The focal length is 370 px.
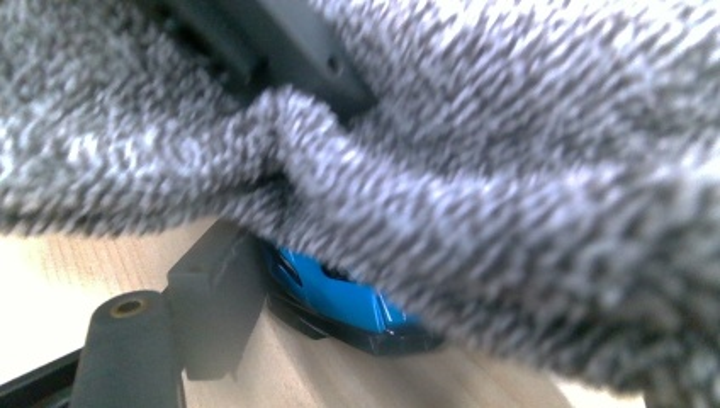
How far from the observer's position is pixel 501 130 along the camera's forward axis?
5.1 centimetres

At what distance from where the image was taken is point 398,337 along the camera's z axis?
8.2cm

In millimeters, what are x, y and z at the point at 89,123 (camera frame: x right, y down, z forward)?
(-45, -13, 61)

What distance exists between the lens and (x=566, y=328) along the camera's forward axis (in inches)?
1.57

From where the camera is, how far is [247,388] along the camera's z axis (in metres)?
0.091

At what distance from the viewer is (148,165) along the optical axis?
0.061 meters

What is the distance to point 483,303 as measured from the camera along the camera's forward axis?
0.043 meters

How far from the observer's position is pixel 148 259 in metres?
0.108

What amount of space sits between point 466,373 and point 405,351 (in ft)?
0.065

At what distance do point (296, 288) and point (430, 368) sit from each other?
4.0 cm

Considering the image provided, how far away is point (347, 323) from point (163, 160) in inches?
1.98

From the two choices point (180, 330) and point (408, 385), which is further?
point (408, 385)

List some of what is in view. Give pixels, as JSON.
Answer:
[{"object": "cloth", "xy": [510, 221]}]

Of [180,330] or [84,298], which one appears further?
[84,298]

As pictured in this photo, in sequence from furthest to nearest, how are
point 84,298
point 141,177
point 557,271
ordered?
point 84,298, point 141,177, point 557,271

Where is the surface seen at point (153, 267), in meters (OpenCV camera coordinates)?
(-0.060, 0.019, 0.106)

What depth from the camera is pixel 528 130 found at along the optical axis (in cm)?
5.0

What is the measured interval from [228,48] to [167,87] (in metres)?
0.017
